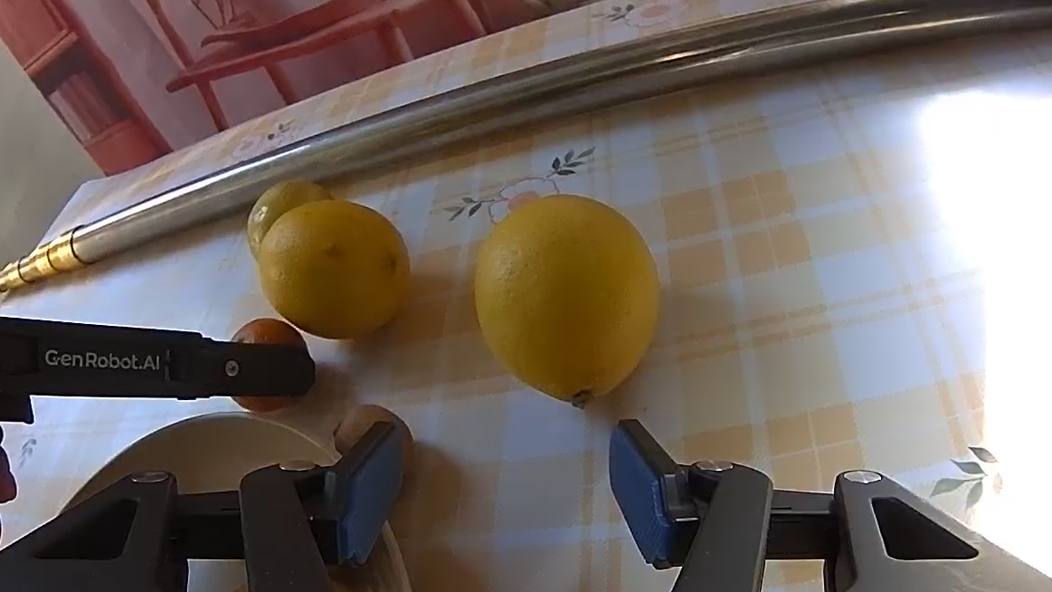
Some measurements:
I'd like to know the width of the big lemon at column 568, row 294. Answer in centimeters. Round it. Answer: 6
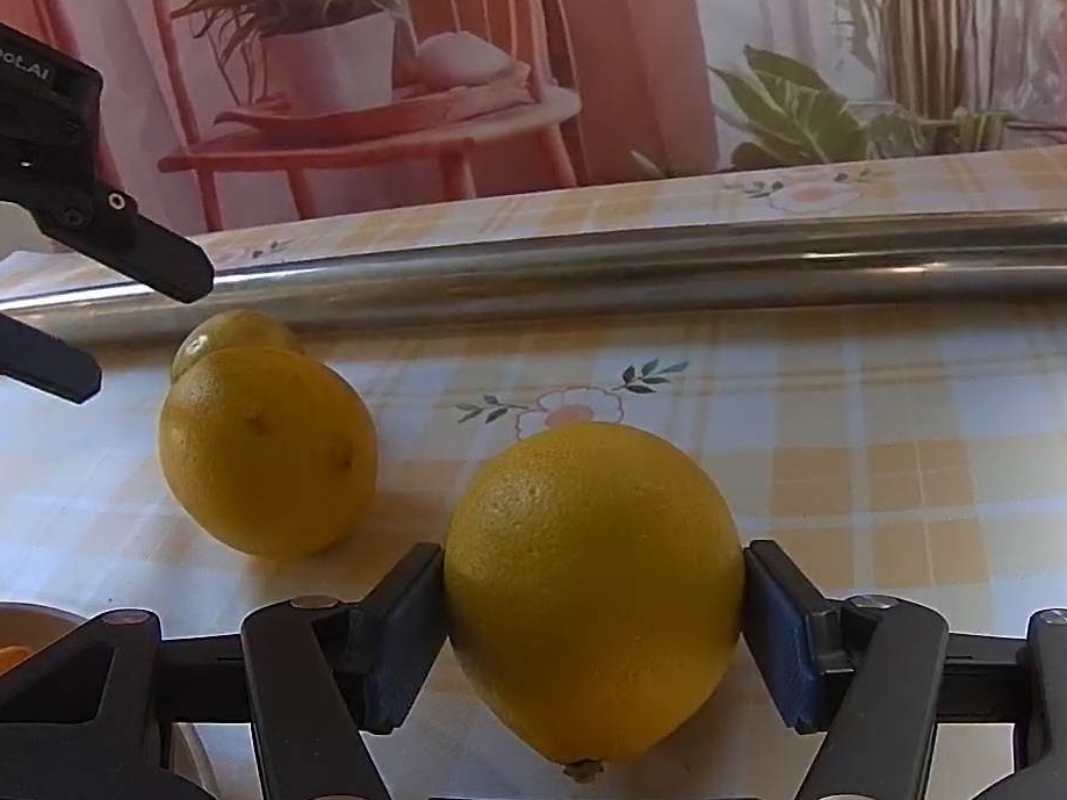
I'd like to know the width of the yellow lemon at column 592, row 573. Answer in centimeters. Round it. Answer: 4
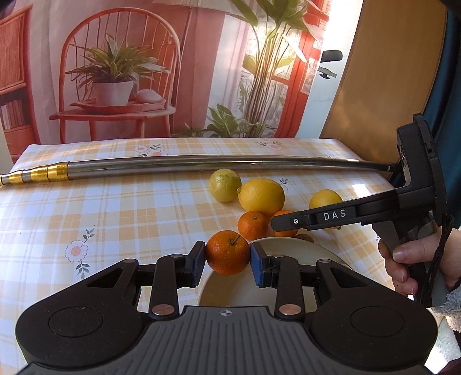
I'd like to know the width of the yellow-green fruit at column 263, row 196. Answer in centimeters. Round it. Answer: 4
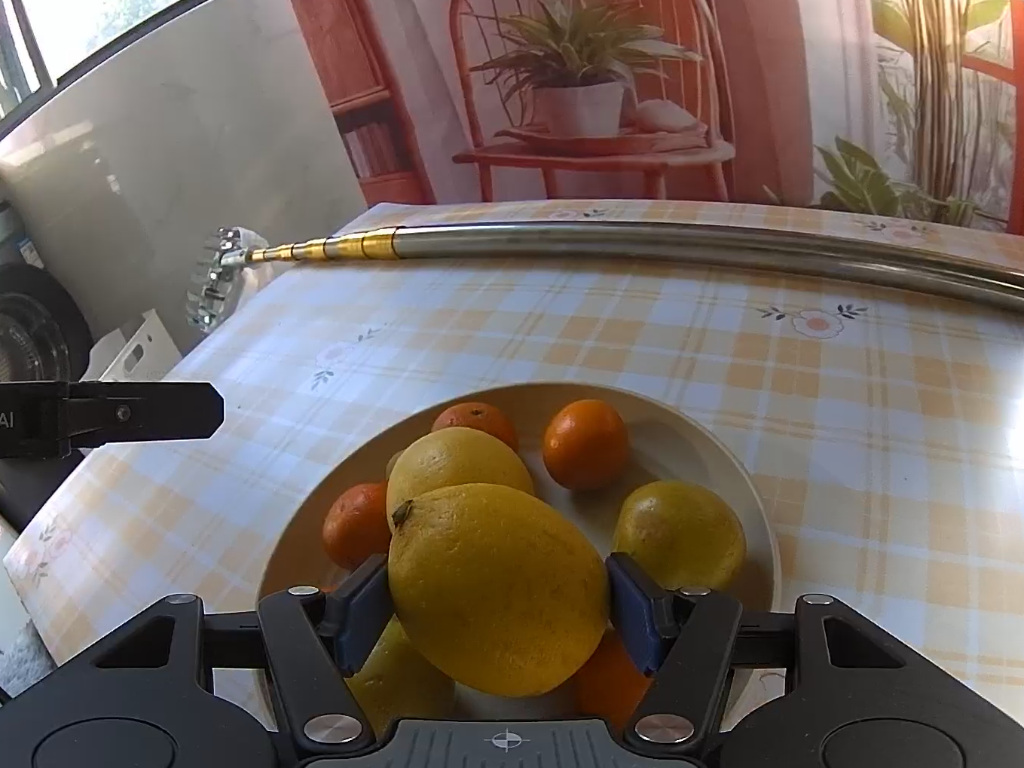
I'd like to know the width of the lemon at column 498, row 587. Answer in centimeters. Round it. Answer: 5
